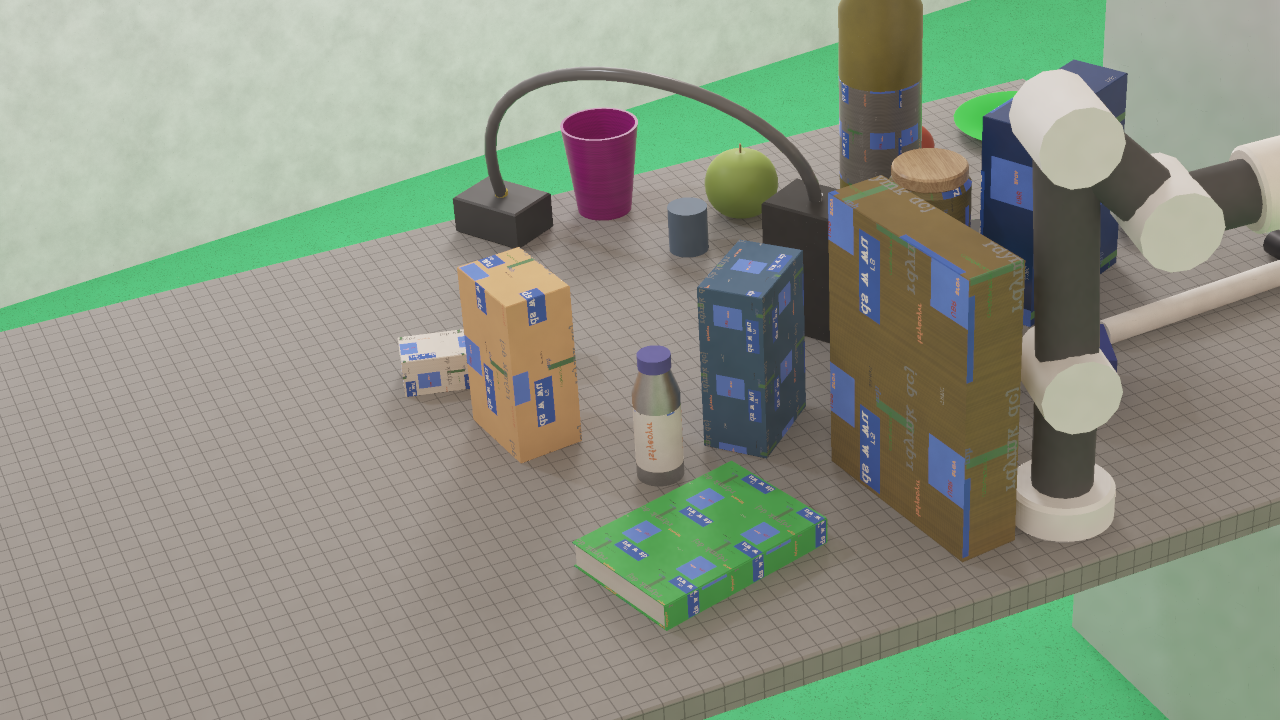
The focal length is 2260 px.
* **the bottle seen at (657, 419) z distance from camera:** 1.98 metres.
* **Euclidean the box seen at (520, 353)–the spot at pixel (824, 121):** 2.83 metres.
* **foreground pick, the box seen at (520, 353) vs the spot at pixel (967, 647):** The box seen at (520, 353).
* **depth at the spot at pixel (481, 369):** 2.07 metres.
* **the spot at pixel (928, 87) distance from viewpoint:** 4.87 metres.
* **depth of the spot at pixel (559, 375):** 2.04 metres.
* **measured distance the bottle seen at (657, 419) to the spot at pixel (481, 369):** 0.19 metres.
* **more remote of the spot at pixel (692, 310) and the spot at pixel (824, 121):** The spot at pixel (824, 121).
